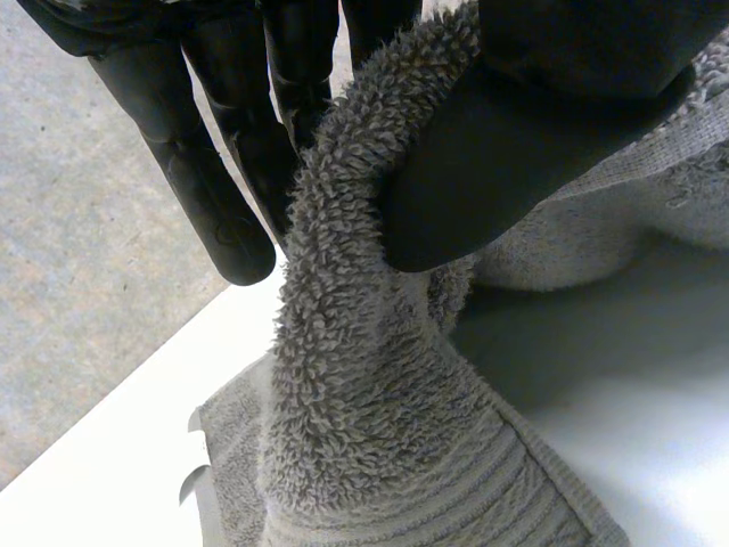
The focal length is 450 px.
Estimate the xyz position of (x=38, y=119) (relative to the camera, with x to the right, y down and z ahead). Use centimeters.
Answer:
(-41.9, -20.3, 56.7)

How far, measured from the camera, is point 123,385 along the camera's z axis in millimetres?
624

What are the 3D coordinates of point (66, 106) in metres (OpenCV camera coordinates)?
(-0.392, -0.224, 0.580)

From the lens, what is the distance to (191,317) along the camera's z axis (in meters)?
0.681

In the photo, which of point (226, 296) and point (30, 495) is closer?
point (30, 495)

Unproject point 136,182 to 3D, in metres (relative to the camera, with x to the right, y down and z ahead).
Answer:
(-0.324, -0.133, 0.628)

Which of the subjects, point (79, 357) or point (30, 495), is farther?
point (79, 357)

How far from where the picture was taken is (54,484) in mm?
489

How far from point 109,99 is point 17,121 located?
110 mm

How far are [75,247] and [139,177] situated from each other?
128 mm

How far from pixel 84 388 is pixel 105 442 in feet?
0.536

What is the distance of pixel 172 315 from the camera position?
66.9 centimetres

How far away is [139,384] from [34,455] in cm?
18.8

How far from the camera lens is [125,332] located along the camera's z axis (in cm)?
64.2

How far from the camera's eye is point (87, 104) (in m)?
0.591

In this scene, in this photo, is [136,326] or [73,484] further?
[136,326]

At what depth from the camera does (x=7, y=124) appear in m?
0.554

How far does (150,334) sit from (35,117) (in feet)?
1.050

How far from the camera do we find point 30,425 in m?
0.598

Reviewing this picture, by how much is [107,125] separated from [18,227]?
0.174m

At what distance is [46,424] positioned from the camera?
0.607 metres
